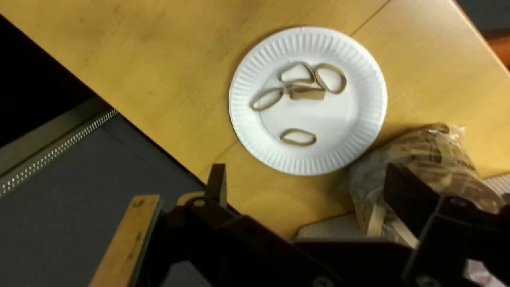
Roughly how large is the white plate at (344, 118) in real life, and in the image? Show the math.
Real size ≈ 22.8 cm
Opposite edges: (229, 101), (387, 101)
Apparent size = 387 - 229 = 158 px
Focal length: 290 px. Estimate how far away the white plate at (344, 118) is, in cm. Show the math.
Distance from the camera = focal length * real size / apparent size = 290 * 22.8 / 158 = 41.8 cm
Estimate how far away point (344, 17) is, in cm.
37.6
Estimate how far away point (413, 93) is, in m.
0.40
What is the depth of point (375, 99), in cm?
41.0
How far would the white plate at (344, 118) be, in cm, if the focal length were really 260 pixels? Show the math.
Distance from the camera = focal length * real size / apparent size = 260 * 22.8 / 158 = 37.5 cm
